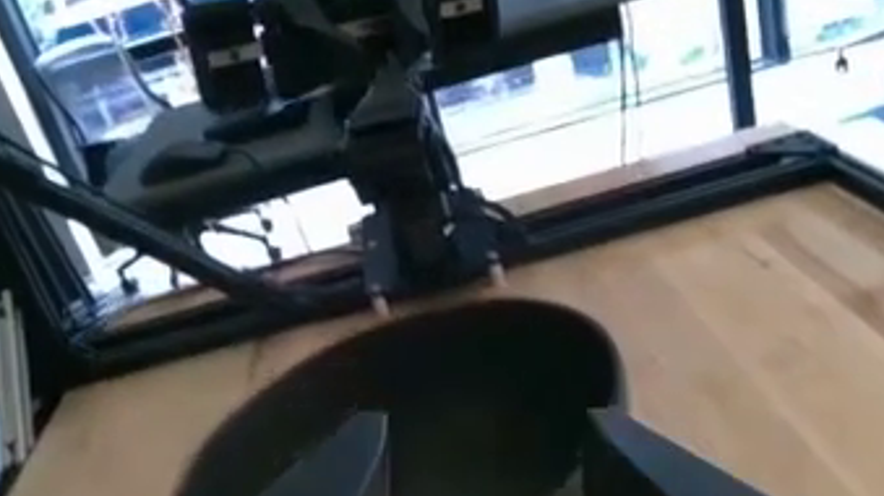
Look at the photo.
From the look of it, the black bowl at pixel (488, 377) is 317 millimeters from the camera.
